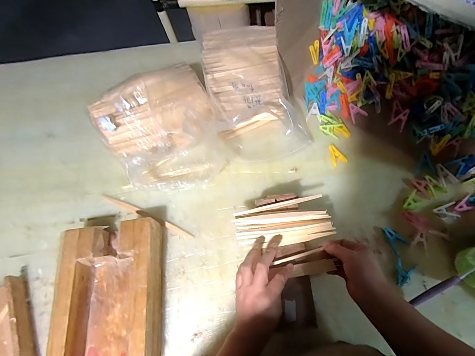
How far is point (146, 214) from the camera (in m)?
0.566
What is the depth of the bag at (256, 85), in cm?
62.5
